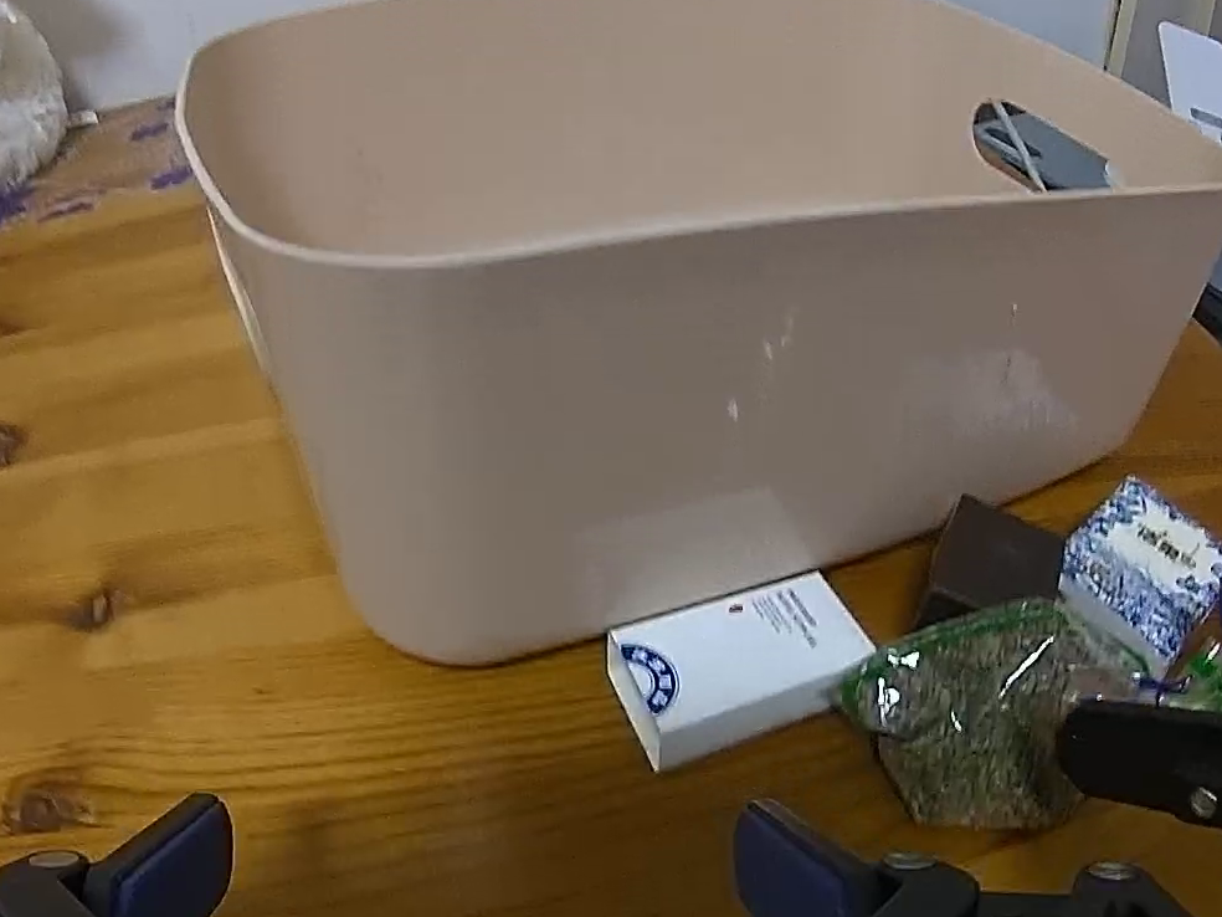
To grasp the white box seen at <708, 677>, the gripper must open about 3.3 cm.
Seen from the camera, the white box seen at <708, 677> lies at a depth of 20.6 cm.
